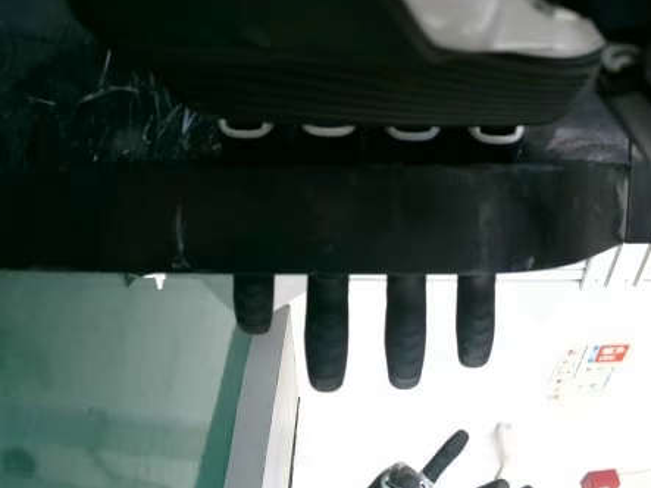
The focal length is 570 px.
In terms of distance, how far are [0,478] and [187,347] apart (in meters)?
0.32

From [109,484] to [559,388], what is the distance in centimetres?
102.0

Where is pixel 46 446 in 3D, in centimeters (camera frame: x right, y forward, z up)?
(-15.8, 28.5, -11.2)

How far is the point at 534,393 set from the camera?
114.7 cm

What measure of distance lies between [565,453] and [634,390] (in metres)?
0.23

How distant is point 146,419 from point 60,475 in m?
0.14

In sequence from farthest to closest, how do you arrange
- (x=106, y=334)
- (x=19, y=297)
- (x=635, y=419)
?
(x=635, y=419), (x=106, y=334), (x=19, y=297)

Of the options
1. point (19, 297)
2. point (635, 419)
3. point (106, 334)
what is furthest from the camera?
point (635, 419)

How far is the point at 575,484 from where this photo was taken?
126.5 cm

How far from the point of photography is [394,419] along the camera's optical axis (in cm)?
123.8

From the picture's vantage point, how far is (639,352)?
104.4 cm

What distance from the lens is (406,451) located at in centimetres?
126.6

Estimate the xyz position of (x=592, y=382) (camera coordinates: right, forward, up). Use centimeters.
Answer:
(57.3, 111.3, -30.5)

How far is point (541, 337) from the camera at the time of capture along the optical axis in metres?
1.04

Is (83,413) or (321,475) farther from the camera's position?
(321,475)

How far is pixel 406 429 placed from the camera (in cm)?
126.0

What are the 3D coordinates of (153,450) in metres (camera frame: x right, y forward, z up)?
(-0.147, 0.448, -0.172)

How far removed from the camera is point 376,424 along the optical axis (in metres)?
1.25

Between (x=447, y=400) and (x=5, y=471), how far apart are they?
105.4 cm

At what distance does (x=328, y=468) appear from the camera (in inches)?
48.89

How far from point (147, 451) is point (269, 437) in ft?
1.09

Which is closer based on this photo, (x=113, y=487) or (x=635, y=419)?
(x=113, y=487)
